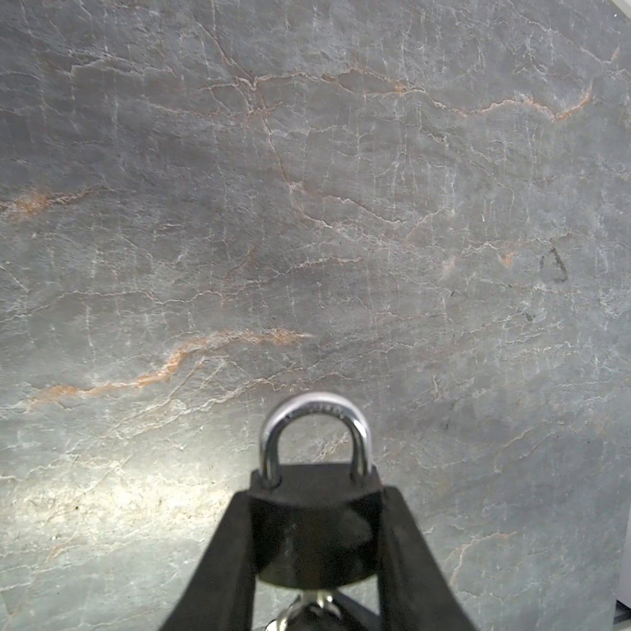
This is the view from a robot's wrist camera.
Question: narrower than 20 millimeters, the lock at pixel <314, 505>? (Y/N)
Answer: N.

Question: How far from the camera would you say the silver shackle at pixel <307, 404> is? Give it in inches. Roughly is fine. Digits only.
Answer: 3

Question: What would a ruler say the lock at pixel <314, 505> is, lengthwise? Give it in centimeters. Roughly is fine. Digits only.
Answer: 4

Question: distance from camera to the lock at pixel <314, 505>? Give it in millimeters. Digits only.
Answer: 80

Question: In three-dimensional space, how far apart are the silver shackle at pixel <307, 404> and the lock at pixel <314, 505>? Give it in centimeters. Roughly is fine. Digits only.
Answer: 2

